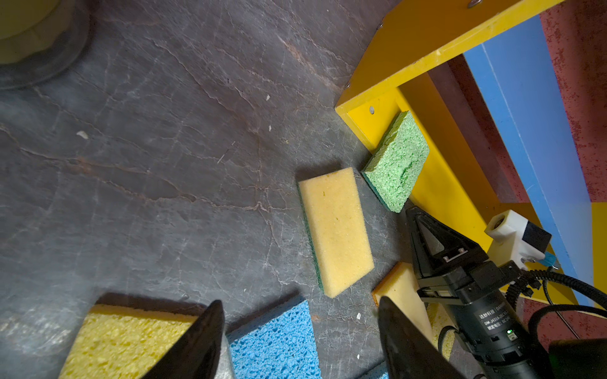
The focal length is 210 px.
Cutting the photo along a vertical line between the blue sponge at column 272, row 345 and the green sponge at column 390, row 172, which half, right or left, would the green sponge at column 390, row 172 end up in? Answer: right
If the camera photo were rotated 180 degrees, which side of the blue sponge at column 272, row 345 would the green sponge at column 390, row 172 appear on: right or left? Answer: left
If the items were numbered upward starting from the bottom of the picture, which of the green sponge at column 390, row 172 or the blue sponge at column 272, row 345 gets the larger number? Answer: the green sponge
